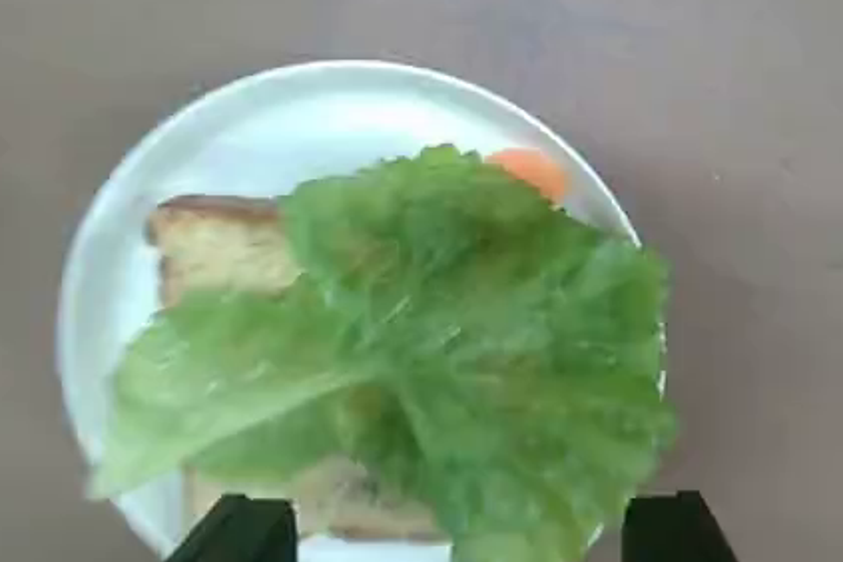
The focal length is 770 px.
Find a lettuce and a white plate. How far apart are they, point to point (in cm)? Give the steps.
Lettuce: pixel (465, 343), depth ≈ 20.7 cm
White plate: pixel (280, 128), depth ≈ 23.1 cm
Difference across the image ≈ 8.5 cm
Depth difference = 23.1 - 20.7 = 2.4 cm
Straight-line distance = √(difference across the image² + depth difference²) = √(8.5² + 2.4²) = 8.8 cm
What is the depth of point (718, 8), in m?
0.23
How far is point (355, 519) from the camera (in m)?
0.24
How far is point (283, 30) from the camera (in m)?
0.23
